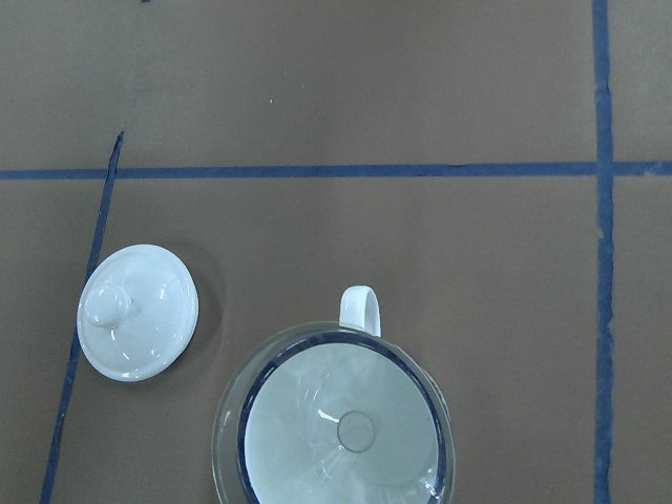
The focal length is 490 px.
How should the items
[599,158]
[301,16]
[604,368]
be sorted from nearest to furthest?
[604,368] → [599,158] → [301,16]

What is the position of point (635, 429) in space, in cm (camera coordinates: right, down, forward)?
(17.9, 10.5, 28.9)

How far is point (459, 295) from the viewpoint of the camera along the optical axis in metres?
0.335

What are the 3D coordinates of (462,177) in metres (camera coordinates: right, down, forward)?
(0.091, -0.055, 0.352)

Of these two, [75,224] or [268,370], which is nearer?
[268,370]

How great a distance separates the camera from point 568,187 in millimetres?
330

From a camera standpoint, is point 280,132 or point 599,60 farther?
point 280,132

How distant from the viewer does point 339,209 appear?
373 millimetres

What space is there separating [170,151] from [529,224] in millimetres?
303

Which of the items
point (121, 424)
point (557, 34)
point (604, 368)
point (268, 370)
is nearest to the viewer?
point (268, 370)

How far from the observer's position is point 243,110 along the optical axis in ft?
1.372

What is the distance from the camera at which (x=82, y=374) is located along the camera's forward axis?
40.6 cm

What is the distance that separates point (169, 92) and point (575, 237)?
36.1cm

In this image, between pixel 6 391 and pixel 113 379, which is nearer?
pixel 113 379

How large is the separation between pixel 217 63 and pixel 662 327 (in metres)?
0.399

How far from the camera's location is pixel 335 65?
15.82 inches

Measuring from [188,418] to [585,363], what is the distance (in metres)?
0.282

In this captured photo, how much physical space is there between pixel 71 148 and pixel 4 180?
0.268ft

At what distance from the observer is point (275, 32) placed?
426 mm

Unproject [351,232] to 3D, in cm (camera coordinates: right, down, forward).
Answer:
(1.1, -1.6, 36.7)

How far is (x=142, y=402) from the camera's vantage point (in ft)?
1.264

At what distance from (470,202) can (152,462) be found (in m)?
0.307

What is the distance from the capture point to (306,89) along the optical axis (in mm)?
405
